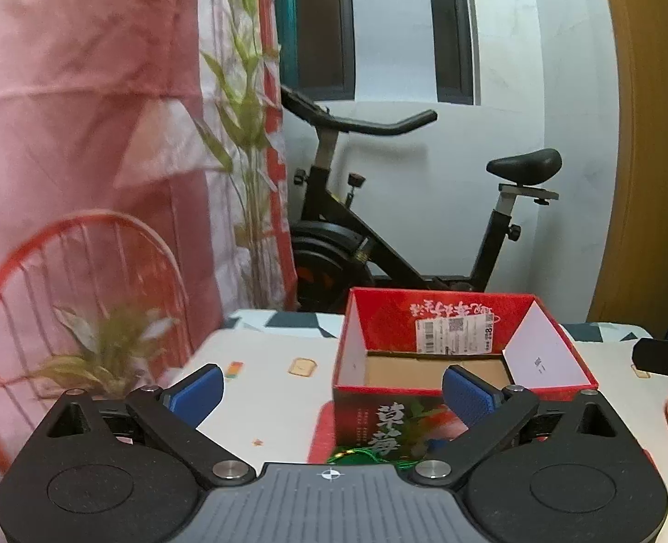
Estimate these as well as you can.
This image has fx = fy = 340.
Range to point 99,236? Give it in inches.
approx. 13.2 inches
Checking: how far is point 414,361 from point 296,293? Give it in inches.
approx. 22.9 inches
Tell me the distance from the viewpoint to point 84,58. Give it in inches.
approx. 10.1 inches
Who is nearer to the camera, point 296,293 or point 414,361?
point 414,361
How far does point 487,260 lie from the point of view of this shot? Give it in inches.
approx. 40.1 inches
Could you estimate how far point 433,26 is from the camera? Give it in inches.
approx. 44.0 inches
